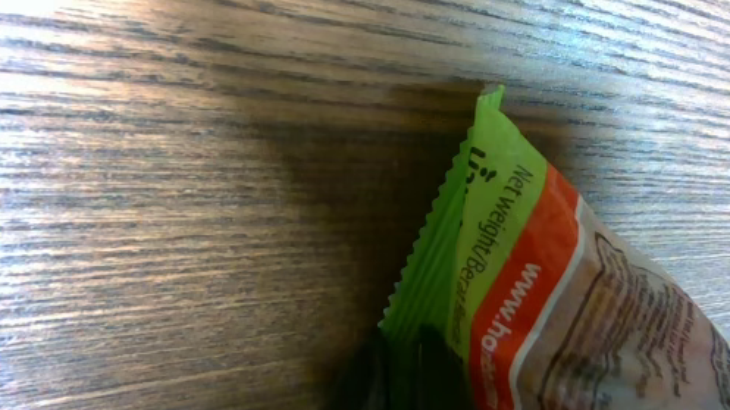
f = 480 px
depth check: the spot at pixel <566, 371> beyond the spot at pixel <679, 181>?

no

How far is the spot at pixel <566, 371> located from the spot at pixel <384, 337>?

32 mm

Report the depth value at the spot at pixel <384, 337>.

90 mm

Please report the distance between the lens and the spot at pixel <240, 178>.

75 mm

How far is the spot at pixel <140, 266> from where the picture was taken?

75 mm

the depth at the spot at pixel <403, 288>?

88 mm

